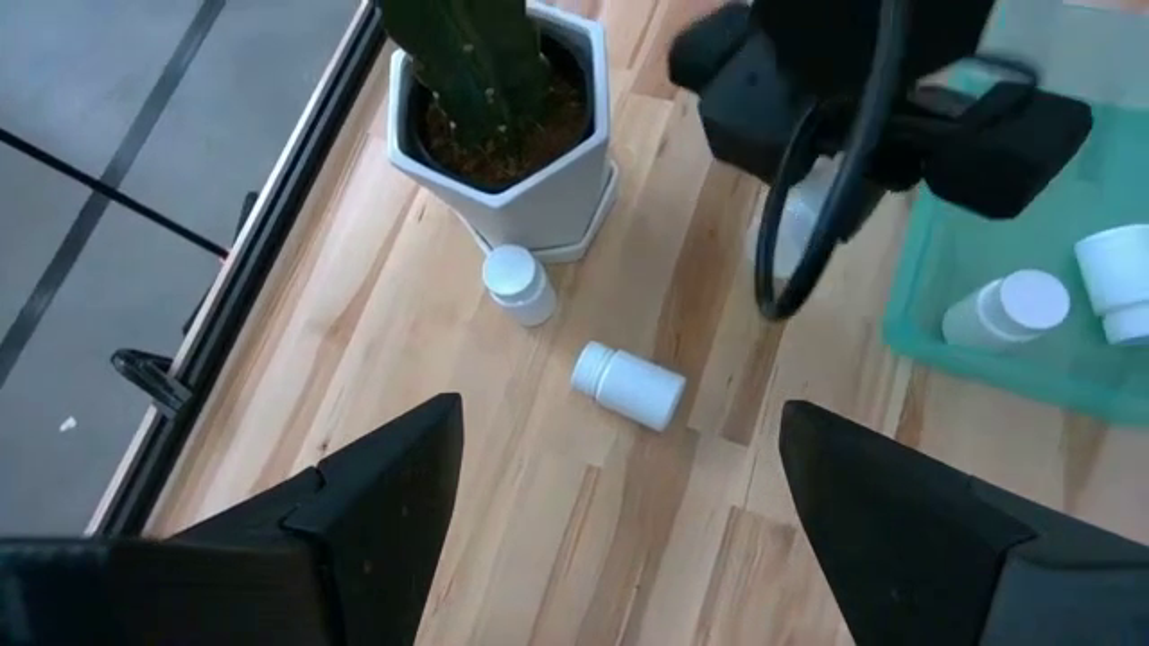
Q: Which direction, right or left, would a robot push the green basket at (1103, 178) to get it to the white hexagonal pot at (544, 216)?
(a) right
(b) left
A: (b) left
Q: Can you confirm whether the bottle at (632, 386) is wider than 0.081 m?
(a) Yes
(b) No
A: (b) No
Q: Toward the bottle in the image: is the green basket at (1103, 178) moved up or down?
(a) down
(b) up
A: (a) down
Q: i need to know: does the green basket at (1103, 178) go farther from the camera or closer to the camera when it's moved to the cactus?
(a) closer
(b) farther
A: (a) closer
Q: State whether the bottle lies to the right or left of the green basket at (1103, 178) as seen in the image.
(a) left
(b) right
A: (a) left
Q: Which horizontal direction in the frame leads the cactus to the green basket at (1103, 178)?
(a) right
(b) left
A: (a) right
